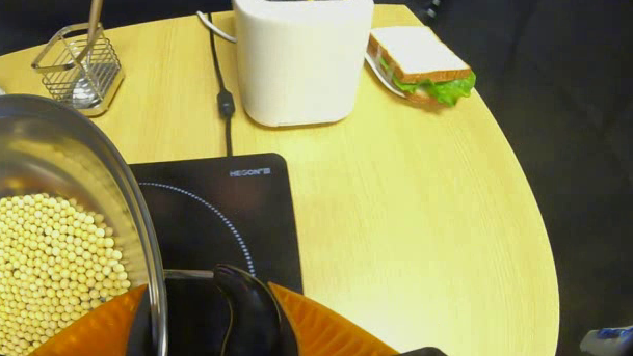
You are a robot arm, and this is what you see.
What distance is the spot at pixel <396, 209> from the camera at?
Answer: ~35.1 cm
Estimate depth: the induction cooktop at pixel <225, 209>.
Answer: ~27.6 cm
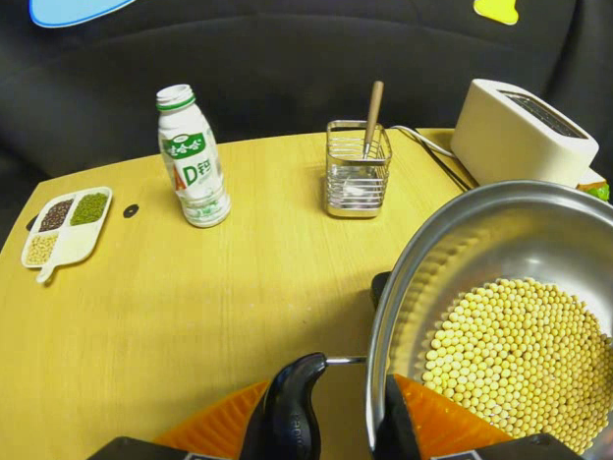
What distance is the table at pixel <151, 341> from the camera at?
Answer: ~28.9 cm
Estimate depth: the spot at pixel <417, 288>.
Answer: ~16.1 cm
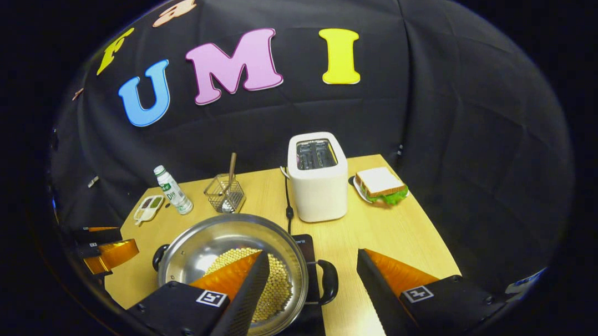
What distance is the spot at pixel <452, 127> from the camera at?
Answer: ~54.8 cm
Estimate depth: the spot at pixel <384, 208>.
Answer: ~44.2 cm
